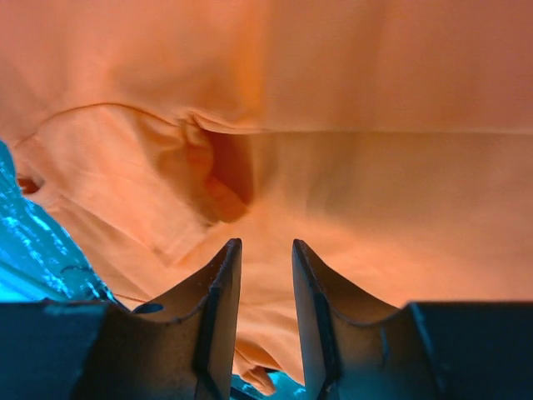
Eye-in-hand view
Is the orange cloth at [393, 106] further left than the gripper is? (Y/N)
N.
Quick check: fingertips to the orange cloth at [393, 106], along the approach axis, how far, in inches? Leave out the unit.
0.8
